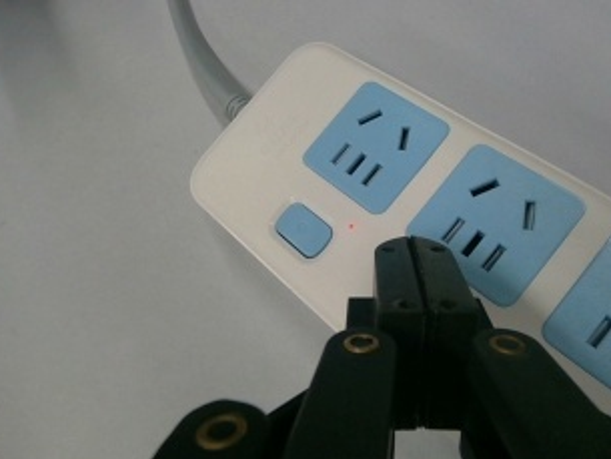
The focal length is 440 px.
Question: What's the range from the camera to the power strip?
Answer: about 5.1 in

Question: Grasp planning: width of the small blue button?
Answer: about 0.4 in

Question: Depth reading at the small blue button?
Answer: about 5.0 in

